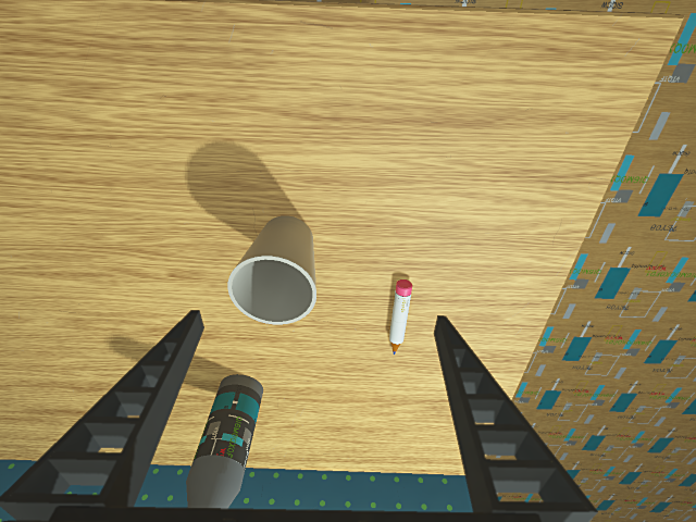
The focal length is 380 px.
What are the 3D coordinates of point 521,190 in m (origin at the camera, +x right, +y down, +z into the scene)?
(0.147, -0.059, 0.323)

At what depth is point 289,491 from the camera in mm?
651

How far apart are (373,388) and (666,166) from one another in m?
1.272

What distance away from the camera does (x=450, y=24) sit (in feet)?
0.837

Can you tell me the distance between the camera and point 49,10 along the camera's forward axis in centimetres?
25.5

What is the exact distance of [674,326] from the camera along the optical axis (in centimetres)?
157.2

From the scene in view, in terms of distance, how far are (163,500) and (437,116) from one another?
718 mm

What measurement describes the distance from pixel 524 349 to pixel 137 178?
431 millimetres

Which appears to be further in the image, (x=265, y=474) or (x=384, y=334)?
(x=265, y=474)

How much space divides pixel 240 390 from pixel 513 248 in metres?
0.340

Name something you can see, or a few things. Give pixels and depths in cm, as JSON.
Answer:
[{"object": "marker", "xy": [400, 312], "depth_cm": 38.4}, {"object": "cup", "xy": [274, 280], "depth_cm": 34.0}, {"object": "bottle", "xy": [224, 444], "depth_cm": 39.7}]

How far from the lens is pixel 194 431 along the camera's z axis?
544 millimetres

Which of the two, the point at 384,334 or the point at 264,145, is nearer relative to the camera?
the point at 264,145

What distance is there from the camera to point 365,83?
0.908 feet

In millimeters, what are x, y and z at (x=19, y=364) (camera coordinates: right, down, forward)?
(-403, 127, 467)

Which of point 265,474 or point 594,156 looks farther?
point 265,474

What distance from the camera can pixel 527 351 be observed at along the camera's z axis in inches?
17.16

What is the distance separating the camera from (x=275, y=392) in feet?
1.601
